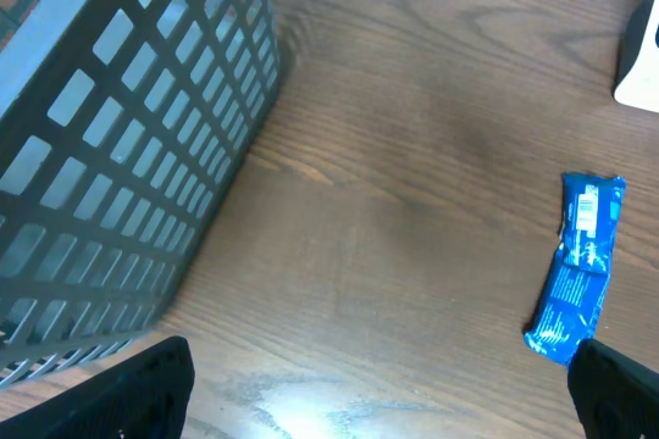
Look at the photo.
**What advance is still needed to bring the fingertips level with the blue wrapper at (580,272)?**
roughly 24.5 cm

**Looking at this frame, should the TCP go left to align with the blue wrapper at (580,272)? Write 1 for yes and 0 for no.**
0

